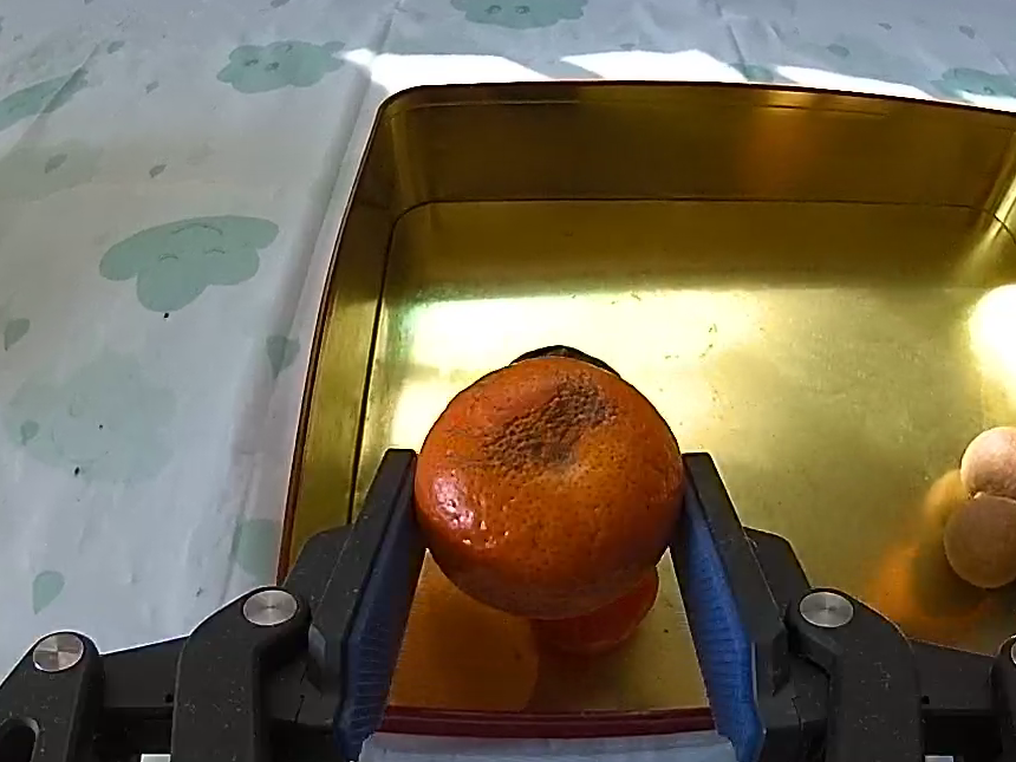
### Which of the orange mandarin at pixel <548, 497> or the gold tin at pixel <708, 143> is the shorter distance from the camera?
the orange mandarin

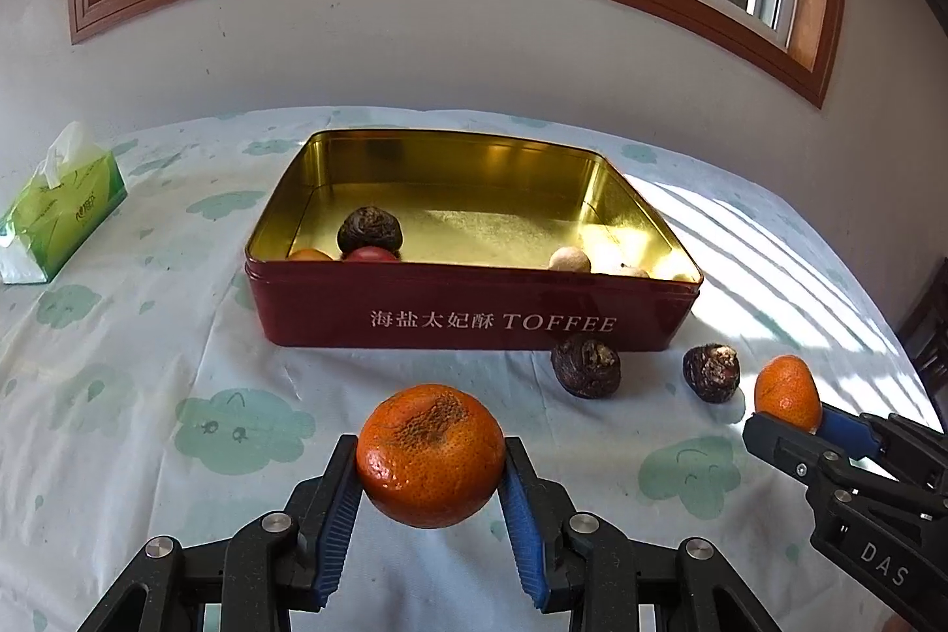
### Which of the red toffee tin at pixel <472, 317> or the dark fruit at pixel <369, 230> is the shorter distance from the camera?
the red toffee tin

